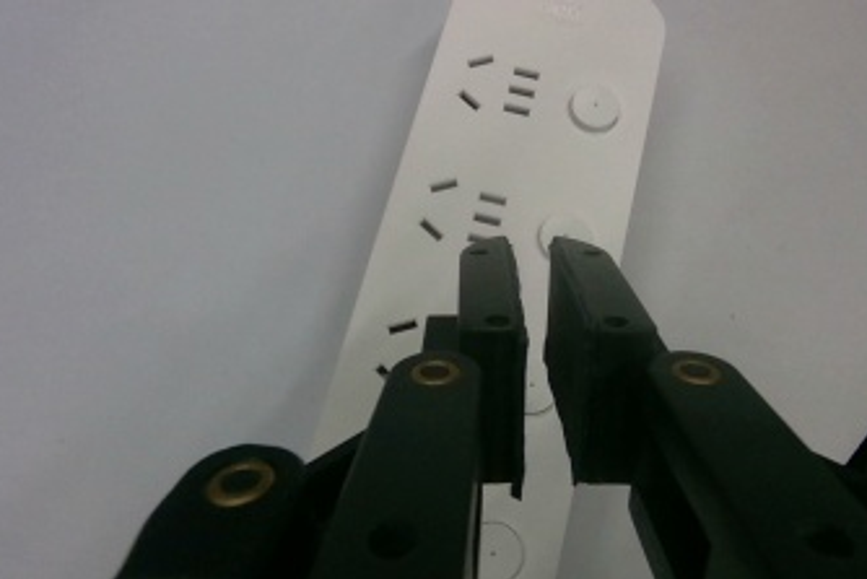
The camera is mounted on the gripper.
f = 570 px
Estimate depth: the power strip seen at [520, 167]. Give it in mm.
166 mm.
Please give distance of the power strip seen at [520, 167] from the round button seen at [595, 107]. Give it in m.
0.03 m.
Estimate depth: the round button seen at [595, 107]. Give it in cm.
17 cm.
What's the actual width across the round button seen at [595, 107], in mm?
15 mm.
